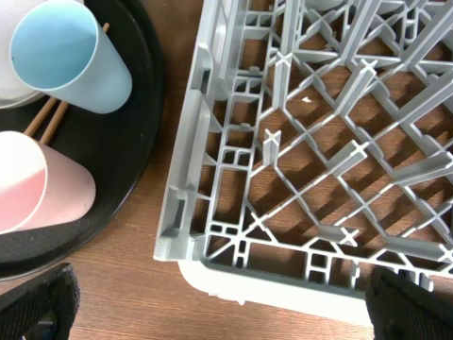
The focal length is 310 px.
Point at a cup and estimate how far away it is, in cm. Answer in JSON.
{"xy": [67, 61], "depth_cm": 28.4}
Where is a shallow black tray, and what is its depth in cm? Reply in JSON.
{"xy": [107, 141], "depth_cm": 31.0}
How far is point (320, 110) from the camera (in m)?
0.29
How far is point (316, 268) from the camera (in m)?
0.25
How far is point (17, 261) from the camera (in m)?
0.30
